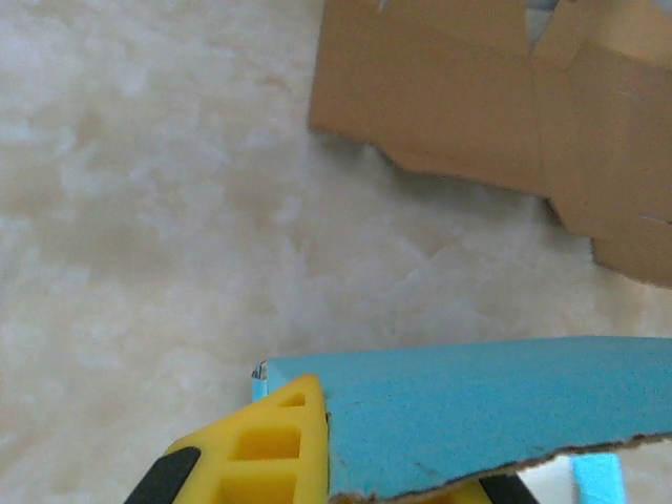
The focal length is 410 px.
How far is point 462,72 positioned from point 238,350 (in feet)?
0.988

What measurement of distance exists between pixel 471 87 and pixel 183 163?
254 mm

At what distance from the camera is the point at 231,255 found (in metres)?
0.259

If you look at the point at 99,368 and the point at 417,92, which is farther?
the point at 417,92

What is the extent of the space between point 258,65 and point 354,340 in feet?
0.711

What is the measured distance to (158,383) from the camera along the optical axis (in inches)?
8.87

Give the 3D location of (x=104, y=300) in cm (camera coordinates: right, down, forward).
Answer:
(-12.7, 2.6, 23.2)

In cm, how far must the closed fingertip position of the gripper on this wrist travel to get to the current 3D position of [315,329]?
16.5

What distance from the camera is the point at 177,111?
0.283m

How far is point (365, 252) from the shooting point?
28.5cm

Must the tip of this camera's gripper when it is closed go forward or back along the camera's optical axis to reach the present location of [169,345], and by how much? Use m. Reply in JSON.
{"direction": "forward", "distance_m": 0.139}

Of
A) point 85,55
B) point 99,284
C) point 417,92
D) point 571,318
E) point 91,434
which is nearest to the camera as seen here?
point 91,434

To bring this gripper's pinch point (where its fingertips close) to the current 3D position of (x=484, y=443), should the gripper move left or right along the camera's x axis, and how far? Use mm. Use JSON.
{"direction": "right", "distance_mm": 23}

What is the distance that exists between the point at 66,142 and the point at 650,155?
0.499 metres

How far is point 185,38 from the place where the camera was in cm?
30.4

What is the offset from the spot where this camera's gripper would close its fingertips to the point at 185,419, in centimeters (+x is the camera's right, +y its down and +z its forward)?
(-7.9, 5.5, 12.9)

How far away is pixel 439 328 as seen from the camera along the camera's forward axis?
28.1 centimetres

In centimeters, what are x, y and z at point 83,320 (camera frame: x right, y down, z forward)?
(-13.5, 3.6, 22.5)

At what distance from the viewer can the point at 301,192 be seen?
0.942 ft

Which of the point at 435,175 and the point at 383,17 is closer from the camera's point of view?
the point at 435,175

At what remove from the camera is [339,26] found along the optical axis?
34.3 centimetres

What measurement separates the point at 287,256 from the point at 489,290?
15.0 cm

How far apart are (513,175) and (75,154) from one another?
321 mm

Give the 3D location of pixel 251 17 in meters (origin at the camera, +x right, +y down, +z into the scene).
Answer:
(-0.062, -0.190, 0.327)

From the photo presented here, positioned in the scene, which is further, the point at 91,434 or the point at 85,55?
the point at 85,55

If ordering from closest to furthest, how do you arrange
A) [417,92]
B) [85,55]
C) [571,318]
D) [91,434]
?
[91,434]
[85,55]
[571,318]
[417,92]

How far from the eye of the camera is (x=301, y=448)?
64 millimetres
